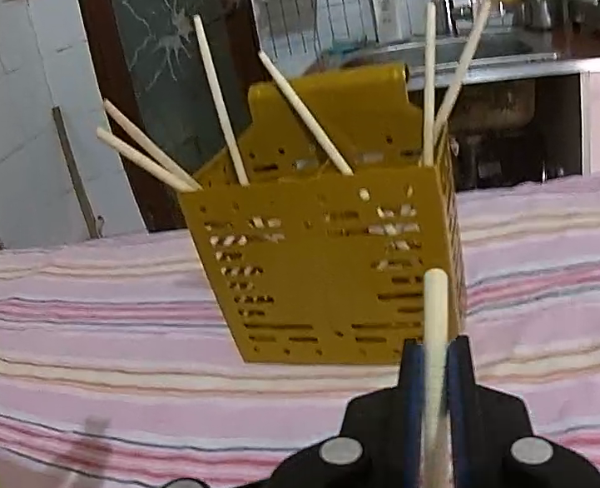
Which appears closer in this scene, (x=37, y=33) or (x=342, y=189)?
(x=342, y=189)

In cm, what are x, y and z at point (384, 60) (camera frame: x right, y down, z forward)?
(18.9, -44.0, 116.6)

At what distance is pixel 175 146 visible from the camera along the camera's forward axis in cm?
179.3

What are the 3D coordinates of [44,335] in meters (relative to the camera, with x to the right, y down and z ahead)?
(-0.243, 0.084, 0.431)

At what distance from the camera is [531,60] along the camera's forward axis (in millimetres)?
905

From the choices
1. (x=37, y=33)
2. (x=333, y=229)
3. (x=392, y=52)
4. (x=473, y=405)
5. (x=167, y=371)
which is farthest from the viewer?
(x=37, y=33)

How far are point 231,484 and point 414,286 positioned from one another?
150 millimetres

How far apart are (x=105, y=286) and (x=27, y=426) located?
0.177 metres

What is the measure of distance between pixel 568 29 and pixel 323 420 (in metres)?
1.256

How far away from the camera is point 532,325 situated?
0.293 metres

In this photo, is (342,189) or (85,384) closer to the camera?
(342,189)

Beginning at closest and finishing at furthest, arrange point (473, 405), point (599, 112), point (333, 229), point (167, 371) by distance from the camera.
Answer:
point (473, 405) → point (333, 229) → point (167, 371) → point (599, 112)

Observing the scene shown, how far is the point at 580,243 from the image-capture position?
1.119ft

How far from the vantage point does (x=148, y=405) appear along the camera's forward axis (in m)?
0.329

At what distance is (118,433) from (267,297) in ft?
0.460

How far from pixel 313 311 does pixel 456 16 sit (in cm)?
128.2

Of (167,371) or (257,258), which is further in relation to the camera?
(167,371)

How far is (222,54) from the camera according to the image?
5.179 feet

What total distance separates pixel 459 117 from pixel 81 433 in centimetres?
96.3

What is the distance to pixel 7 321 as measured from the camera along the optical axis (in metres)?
0.469

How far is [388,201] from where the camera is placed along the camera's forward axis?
9.92 inches

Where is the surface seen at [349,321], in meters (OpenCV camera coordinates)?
(0.028, 0.046, 0.300)

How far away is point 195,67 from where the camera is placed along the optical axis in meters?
1.626
